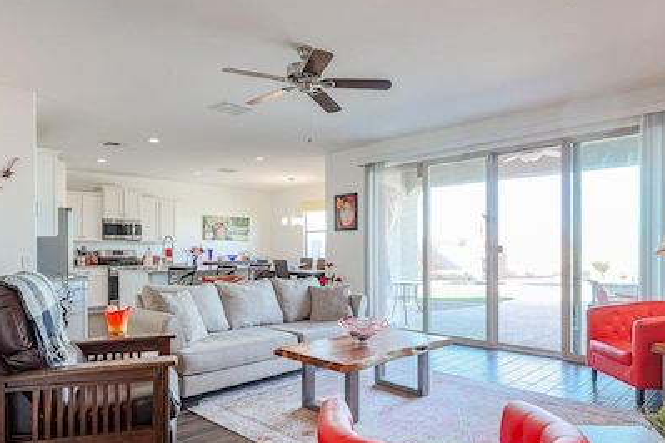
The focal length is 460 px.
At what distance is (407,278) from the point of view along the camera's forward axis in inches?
246

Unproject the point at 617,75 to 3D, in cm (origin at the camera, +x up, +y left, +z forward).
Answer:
(122, -241, 413)

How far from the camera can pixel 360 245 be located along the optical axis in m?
6.58

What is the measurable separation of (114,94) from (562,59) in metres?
3.87

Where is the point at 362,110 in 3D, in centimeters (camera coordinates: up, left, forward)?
(116, -30, 501)

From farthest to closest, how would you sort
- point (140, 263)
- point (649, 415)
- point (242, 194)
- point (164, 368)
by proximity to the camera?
point (242, 194)
point (140, 263)
point (164, 368)
point (649, 415)

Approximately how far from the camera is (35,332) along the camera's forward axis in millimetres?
1879

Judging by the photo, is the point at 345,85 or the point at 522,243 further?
the point at 522,243

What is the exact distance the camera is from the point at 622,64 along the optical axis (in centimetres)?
388

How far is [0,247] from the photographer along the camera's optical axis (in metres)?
3.94

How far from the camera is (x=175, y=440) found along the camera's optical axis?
2403 mm

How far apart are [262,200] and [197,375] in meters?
8.29

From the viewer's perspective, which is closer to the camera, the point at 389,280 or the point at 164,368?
the point at 164,368

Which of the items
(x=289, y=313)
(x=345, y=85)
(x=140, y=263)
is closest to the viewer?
(x=345, y=85)

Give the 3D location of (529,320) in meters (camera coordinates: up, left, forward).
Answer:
(-1.15, -2.22, 5.24)

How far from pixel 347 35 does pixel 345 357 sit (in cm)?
219

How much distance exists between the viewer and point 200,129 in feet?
18.3

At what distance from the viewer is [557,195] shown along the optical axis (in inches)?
197

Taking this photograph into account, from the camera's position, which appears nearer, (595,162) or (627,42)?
(627,42)

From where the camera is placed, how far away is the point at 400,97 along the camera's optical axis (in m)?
4.60

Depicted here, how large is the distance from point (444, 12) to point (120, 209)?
7.36 m

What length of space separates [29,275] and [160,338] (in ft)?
2.69

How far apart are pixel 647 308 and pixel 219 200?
8408 millimetres
